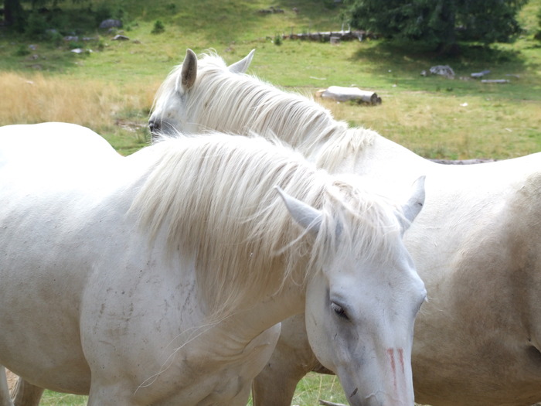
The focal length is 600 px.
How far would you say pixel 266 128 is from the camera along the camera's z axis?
146 inches

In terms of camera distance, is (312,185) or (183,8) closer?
(312,185)

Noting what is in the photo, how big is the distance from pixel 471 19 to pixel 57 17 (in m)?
20.3

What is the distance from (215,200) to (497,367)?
174 cm

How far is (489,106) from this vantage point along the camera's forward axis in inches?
632

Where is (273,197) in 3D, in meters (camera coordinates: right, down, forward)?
(0.01, -0.02, 2.10)

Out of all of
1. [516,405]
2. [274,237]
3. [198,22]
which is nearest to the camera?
[274,237]

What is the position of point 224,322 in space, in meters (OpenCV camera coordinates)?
(-0.17, 0.45, 2.23)

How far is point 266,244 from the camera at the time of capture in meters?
2.05

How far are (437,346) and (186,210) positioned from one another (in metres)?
1.59

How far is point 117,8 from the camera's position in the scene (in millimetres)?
31938

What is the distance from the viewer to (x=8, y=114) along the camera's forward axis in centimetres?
1093

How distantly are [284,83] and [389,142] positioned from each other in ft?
50.3

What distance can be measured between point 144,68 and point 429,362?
1985cm

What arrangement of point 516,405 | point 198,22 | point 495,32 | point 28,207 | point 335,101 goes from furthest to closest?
1. point 198,22
2. point 495,32
3. point 335,101
4. point 516,405
5. point 28,207

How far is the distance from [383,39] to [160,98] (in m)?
25.9

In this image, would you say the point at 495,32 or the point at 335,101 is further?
the point at 495,32

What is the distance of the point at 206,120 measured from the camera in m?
4.01

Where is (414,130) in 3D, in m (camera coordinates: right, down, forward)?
(2.99, -1.51, 12.44)

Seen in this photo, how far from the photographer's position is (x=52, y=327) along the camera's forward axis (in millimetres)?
2527

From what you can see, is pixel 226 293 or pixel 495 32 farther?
pixel 495 32

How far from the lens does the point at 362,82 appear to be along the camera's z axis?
2044 cm

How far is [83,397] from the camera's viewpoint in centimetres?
416
